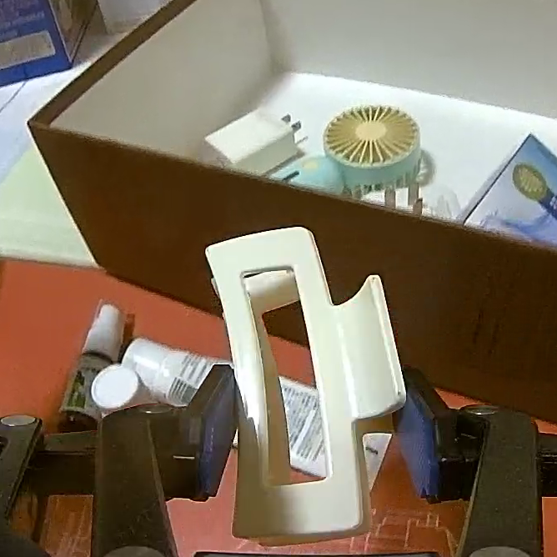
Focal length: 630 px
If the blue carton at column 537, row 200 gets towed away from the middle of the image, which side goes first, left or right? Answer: Right.
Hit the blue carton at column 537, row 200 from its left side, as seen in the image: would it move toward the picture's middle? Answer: No.
